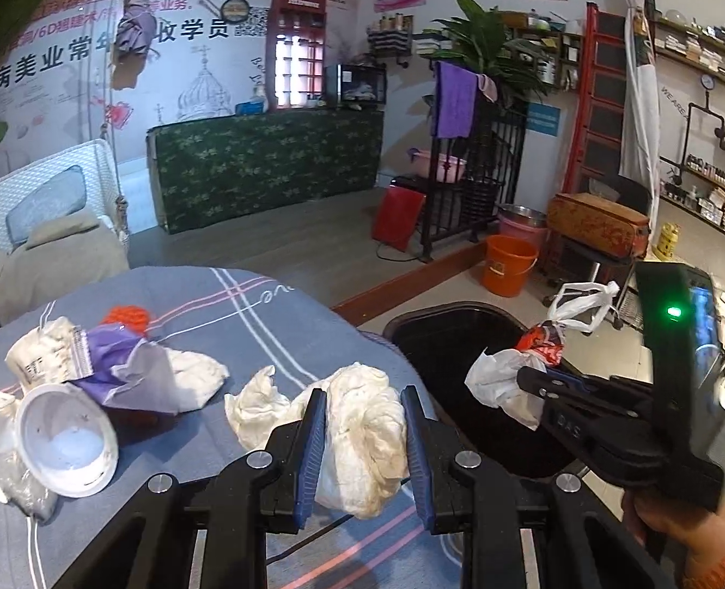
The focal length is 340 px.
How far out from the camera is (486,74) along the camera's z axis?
1.63m

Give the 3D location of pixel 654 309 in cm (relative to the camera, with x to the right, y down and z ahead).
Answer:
(12.4, 0.4, 10.2)

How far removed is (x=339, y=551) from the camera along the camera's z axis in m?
0.15

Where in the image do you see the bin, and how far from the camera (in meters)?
(451, 339), 0.495 meters

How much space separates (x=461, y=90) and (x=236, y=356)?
58.55 inches

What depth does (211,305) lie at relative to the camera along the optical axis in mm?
386

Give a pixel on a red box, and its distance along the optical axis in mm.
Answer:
(397,219), 1742 mm

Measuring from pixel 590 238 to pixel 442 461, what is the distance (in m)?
1.60

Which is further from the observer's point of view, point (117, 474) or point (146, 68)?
point (146, 68)

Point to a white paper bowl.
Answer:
(65, 445)

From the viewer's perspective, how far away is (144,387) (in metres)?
0.20

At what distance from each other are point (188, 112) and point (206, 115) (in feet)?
0.48

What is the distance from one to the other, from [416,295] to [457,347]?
1159mm

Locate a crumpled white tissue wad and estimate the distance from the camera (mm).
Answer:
(364, 437), 103 mm

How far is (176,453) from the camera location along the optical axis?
0.20 m

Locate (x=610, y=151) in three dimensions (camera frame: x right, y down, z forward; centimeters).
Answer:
(138.4, -83.0, 137.6)

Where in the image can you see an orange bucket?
(509, 268)

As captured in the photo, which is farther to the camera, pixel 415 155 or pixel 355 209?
pixel 355 209

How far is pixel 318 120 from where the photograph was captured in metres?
2.29

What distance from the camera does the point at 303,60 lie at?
2.30 meters

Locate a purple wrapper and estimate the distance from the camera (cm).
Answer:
[119,361], 18.3 cm

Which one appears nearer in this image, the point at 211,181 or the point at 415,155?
the point at 415,155

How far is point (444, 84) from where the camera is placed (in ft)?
3.87
